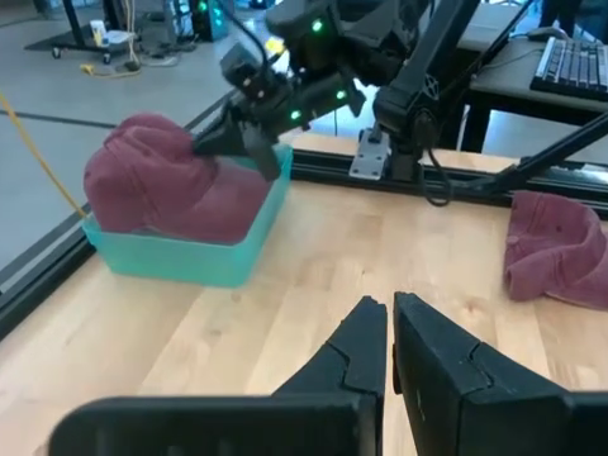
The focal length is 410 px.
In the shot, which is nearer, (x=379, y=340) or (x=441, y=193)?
(x=379, y=340)

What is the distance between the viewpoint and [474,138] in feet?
3.059

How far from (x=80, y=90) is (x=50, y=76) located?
19.61 inches

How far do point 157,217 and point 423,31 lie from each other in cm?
42.2

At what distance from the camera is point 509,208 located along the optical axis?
58.7 cm

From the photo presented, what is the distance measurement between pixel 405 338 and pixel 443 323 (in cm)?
1.1

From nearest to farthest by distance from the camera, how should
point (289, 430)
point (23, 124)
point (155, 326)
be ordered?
point (289, 430), point (155, 326), point (23, 124)

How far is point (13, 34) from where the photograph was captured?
4877 mm

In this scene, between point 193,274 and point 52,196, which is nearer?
point 193,274

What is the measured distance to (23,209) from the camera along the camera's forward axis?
213.7cm

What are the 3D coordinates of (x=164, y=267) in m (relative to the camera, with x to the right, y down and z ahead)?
(-0.157, 0.045, 0.483)

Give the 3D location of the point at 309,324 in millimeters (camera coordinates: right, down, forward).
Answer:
(7, 101, 430)

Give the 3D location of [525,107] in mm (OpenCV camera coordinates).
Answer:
(466, -256, 820)

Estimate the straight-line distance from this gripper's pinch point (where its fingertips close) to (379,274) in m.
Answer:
0.387

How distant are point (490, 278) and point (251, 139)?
1.051 feet

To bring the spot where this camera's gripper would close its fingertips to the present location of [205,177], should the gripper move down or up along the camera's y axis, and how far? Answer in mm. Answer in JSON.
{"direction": "up", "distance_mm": 80}

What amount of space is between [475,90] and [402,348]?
35.50 inches

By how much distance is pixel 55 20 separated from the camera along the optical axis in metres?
5.145

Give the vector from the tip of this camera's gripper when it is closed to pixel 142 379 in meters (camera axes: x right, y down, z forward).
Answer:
(-0.168, 0.118, 0.280)

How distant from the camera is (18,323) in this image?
1.464 feet

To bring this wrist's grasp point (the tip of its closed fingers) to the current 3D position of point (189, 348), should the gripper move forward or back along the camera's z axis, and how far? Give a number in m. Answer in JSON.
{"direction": "forward", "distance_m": 0.305}

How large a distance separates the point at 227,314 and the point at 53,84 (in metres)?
3.942

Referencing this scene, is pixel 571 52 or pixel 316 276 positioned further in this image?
pixel 571 52

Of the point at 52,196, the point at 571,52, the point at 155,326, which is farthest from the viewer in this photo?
the point at 52,196

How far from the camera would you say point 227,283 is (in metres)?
0.475

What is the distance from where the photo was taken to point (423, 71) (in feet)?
1.772

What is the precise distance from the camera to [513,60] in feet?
3.207
